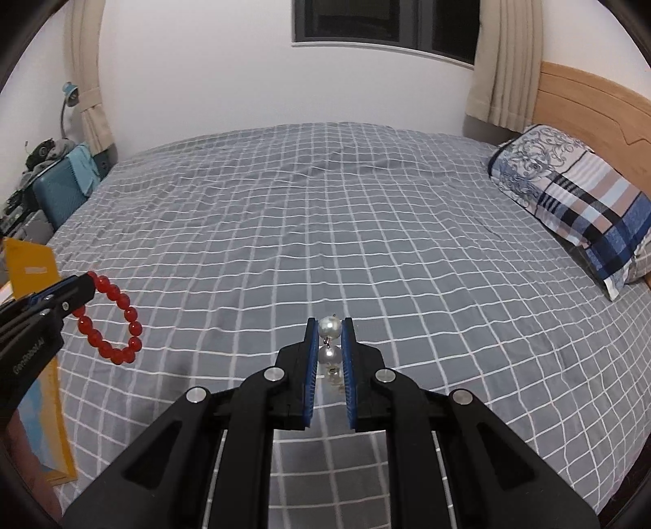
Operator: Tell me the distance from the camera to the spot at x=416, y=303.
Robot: Approx. 34 cm.
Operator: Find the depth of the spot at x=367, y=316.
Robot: Approx. 32 cm.
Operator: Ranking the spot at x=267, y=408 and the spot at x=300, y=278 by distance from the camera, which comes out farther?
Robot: The spot at x=300, y=278.
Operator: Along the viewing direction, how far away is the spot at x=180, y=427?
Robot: Approx. 5 cm.
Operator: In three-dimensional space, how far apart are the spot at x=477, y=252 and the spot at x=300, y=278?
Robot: Approx. 34 cm.
